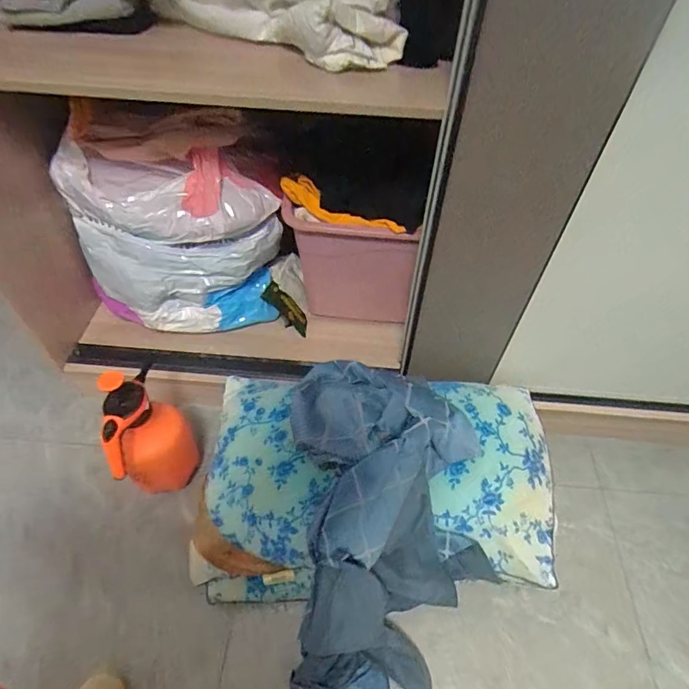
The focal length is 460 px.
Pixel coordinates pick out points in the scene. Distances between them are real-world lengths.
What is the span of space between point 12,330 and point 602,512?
1535mm

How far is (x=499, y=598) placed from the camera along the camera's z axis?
0.92 m

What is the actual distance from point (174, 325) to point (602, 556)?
112.3 cm

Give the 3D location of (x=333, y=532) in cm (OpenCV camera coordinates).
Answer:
(-1.7, 30.5, 74.8)

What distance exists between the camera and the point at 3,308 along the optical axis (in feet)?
4.07

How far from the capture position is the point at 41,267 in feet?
4.00

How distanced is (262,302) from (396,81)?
0.59 meters

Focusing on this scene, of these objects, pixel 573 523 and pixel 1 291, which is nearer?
pixel 573 523

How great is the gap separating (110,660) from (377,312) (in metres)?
0.94

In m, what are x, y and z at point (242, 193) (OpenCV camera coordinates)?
(-0.217, -0.321, 0.989)

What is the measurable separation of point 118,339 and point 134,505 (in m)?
0.44

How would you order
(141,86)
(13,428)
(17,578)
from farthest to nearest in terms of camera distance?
1. (13,428)
2. (17,578)
3. (141,86)

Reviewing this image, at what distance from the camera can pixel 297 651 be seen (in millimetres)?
855

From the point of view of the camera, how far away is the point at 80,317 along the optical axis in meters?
1.26

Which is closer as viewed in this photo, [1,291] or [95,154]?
[95,154]

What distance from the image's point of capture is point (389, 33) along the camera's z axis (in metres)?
0.68

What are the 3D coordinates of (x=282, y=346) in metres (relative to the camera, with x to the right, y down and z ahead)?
(-0.162, 0.005, 1.224)

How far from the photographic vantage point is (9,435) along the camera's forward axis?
1.17 meters

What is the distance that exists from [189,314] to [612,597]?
3.699 feet

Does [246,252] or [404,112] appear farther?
[246,252]

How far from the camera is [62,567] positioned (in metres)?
1.02

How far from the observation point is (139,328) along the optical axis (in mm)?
1205

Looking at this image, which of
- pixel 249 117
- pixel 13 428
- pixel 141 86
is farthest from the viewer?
pixel 13 428
